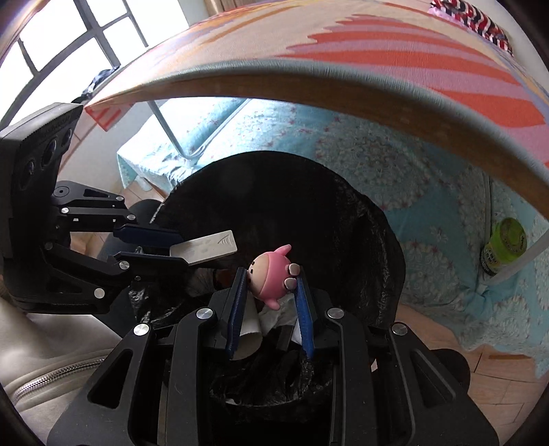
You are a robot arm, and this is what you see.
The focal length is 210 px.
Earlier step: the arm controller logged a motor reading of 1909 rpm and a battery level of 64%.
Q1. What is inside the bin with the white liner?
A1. The bin's liner is black, not white; there appears to be some pale litter inside.

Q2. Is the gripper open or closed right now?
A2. The gripper is closed on a small object.

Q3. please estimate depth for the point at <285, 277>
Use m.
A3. 0.110

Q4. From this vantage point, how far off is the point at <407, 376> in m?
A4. 0.041

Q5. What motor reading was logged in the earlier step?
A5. 1909 rpm

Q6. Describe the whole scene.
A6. A black gripper holds a little pink item above a bin lined with a black bag, which has some pale items in it. Above the bin is the curved edge of a table with a striped, colorful top, and light blue patterned fabric is behind it. A bright window is at the upper left, and part of the floor is visible at the lower right.

